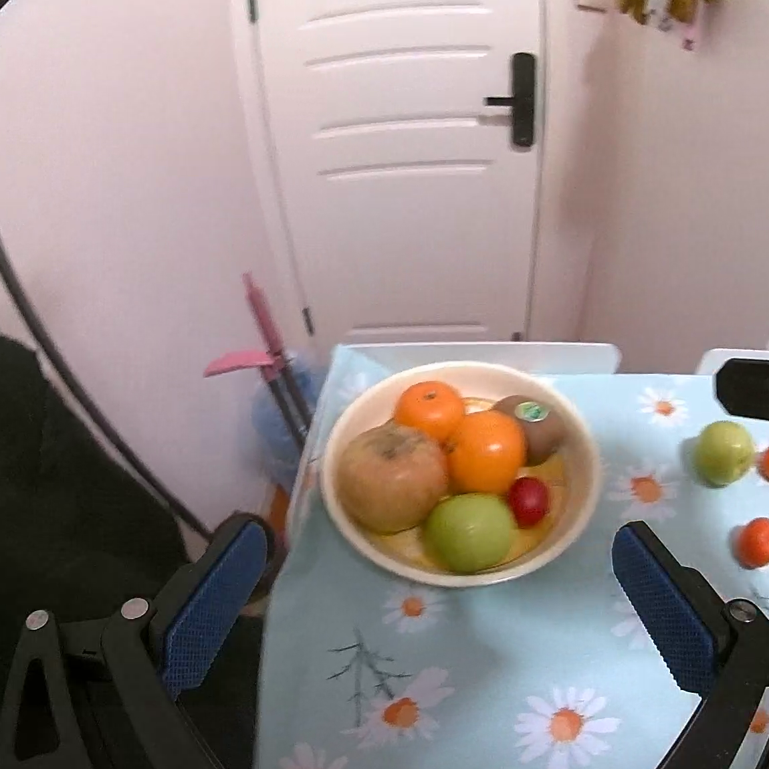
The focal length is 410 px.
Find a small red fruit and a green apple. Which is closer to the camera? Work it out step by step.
Small red fruit: pixel (529, 499), depth ≈ 26.8 cm
Green apple: pixel (471, 533), depth ≈ 22.8 cm
Compare the depths: 22.8 < 26.8
Closer: green apple
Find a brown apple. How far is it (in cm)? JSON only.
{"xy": [391, 477], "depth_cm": 23.8}
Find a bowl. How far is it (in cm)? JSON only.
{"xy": [584, 463], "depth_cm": 28.8}
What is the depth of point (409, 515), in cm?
24.5
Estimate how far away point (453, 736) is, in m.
0.182
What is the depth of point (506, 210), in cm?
109.0
